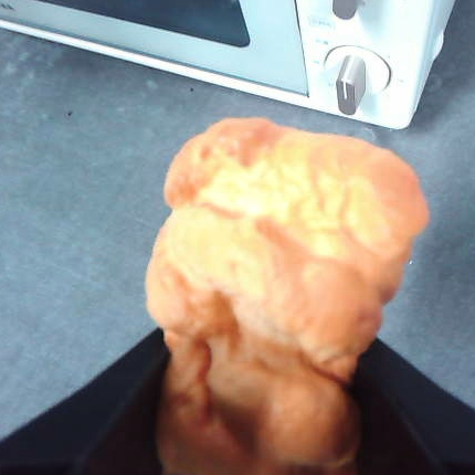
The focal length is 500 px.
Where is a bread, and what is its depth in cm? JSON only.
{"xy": [276, 278], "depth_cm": 8.3}
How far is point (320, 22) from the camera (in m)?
0.250
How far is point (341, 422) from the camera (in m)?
0.083
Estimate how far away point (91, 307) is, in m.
0.336
